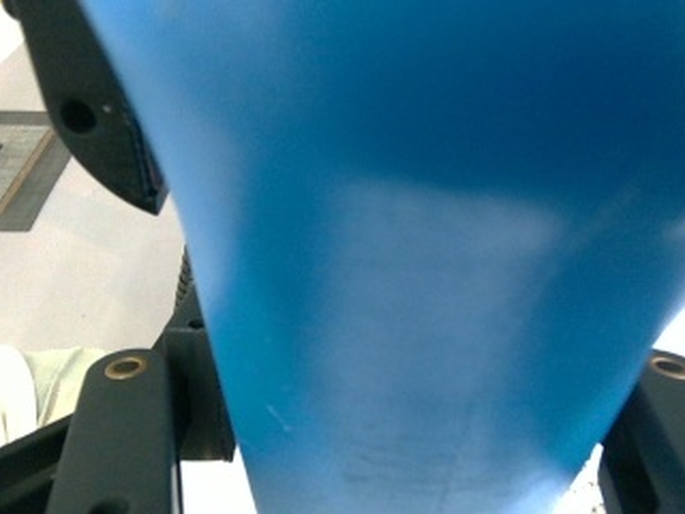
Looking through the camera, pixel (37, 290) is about 1.101 m away.
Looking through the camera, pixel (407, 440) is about 0.061 m away.
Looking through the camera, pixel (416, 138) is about 0.036 m away.
